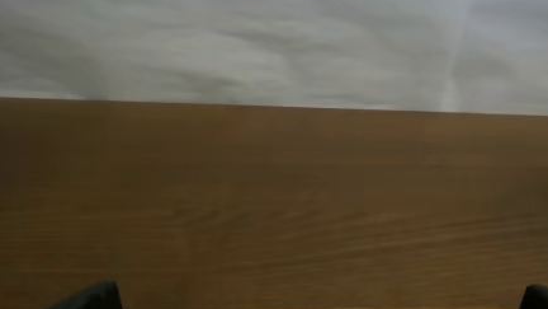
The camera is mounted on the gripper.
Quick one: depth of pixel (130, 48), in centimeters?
Approximately 59.7 cm.

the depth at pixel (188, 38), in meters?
Approximately 0.590 m.

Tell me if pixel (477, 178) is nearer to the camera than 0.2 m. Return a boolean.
False

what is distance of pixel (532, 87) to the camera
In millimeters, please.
Approximately 614 mm.

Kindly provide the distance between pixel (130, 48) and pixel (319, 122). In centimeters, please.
Approximately 28.4 cm.

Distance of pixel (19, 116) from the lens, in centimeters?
Approximately 57.5 cm.

